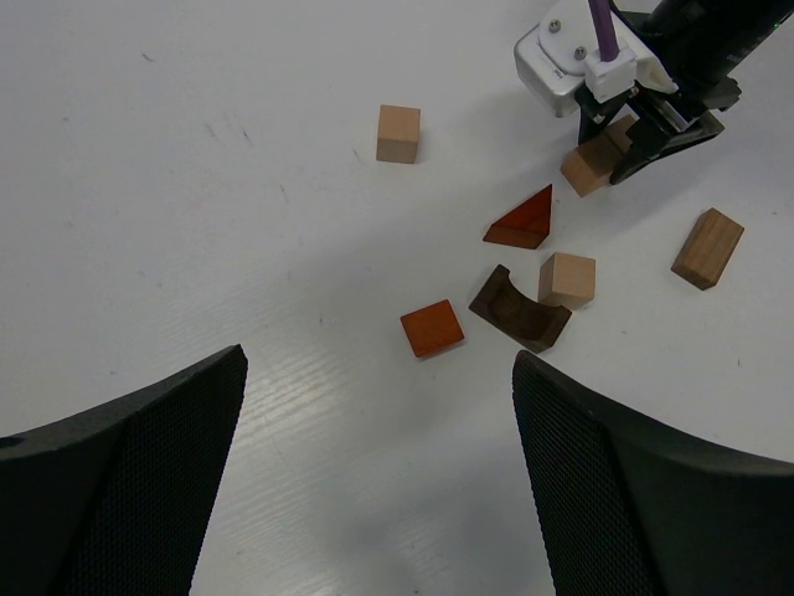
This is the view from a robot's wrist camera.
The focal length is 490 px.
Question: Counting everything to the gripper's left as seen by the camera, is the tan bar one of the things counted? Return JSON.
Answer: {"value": "no"}

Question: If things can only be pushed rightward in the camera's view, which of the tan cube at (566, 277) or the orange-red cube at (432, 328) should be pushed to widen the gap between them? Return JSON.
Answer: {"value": "the tan cube"}

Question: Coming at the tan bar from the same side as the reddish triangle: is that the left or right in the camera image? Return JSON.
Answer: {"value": "left"}

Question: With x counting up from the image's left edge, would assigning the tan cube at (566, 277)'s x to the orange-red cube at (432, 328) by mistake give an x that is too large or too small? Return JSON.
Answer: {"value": "too large"}

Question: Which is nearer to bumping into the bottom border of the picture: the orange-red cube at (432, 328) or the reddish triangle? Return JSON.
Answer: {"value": "the orange-red cube"}

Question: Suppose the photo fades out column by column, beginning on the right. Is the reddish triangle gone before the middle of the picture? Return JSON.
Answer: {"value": "yes"}

